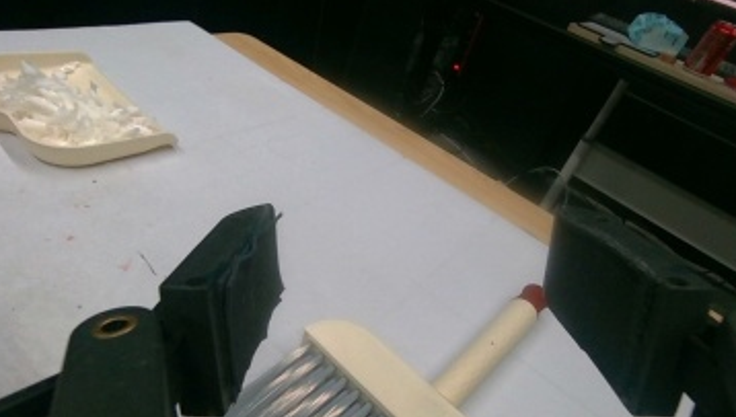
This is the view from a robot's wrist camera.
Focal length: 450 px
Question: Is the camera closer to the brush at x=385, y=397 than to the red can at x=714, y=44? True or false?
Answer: True.

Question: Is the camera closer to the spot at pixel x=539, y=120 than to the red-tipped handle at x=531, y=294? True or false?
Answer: False.

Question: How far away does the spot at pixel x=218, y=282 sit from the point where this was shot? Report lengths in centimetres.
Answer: 7.1

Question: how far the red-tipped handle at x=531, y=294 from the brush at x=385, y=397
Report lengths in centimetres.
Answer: 15.0

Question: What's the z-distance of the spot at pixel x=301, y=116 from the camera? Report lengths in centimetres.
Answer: 50.7

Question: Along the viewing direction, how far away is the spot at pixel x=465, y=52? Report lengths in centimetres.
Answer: 197.8

